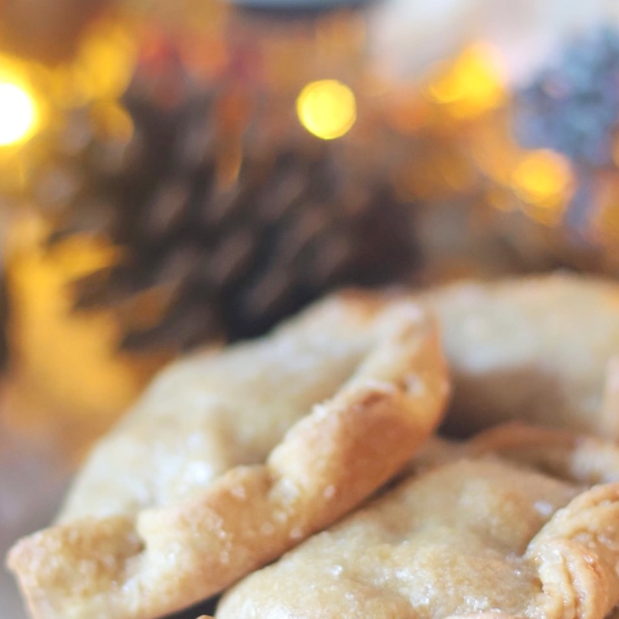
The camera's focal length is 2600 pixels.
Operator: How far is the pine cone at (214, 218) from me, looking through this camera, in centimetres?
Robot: 67.6 centimetres
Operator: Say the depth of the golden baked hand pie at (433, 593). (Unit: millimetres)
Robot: 498 millimetres
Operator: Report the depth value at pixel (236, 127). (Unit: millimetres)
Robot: 693 millimetres
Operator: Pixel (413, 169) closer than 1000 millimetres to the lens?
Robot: yes
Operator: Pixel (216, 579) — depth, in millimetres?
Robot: 514 millimetres
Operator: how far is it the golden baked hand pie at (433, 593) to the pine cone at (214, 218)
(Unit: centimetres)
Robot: 20.5 centimetres
